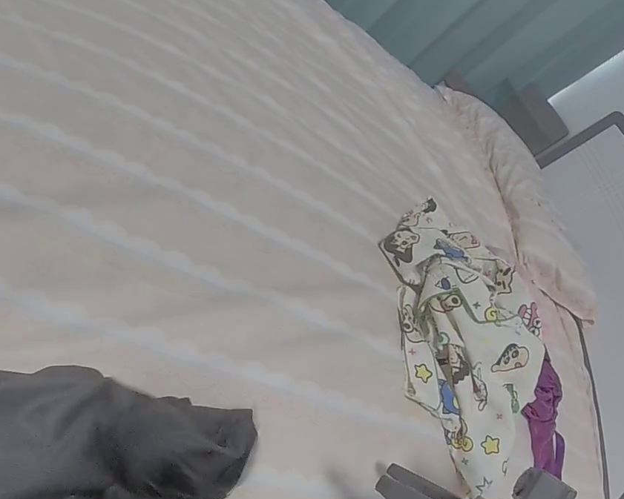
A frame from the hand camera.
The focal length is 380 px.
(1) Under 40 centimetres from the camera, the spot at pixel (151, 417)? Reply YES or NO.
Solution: YES
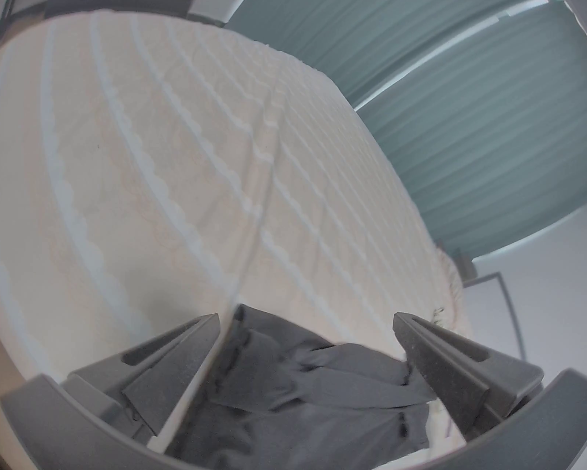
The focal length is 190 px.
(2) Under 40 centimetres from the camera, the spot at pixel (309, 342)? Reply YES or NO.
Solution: YES
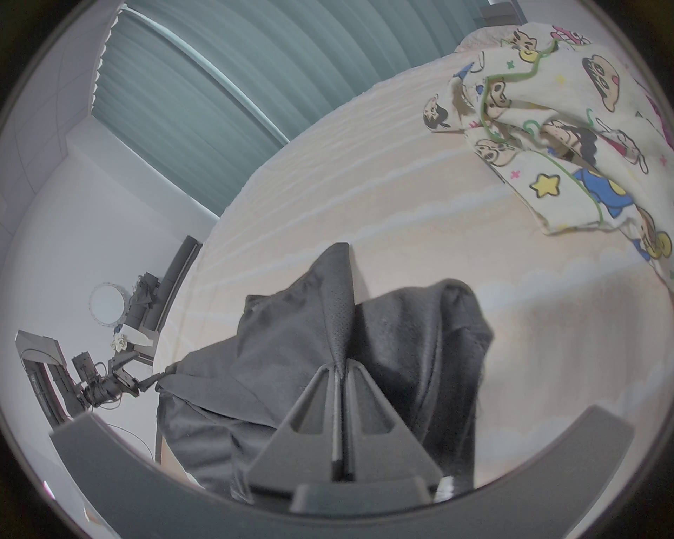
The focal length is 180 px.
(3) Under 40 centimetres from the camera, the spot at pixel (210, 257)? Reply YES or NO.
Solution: NO
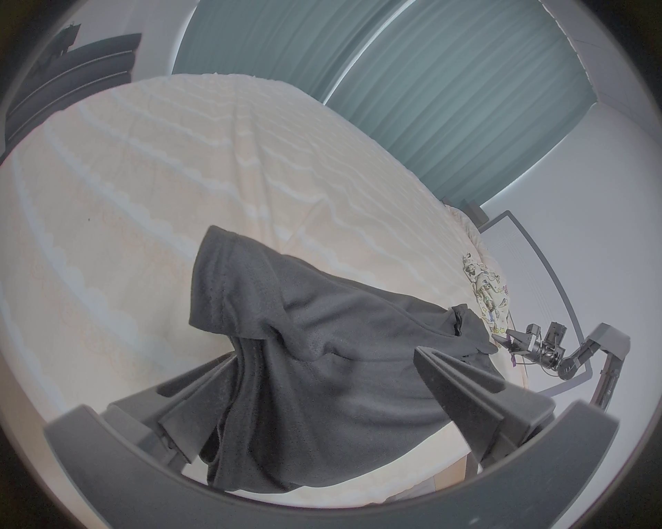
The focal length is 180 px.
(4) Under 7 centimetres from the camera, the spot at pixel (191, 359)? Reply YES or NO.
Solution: NO
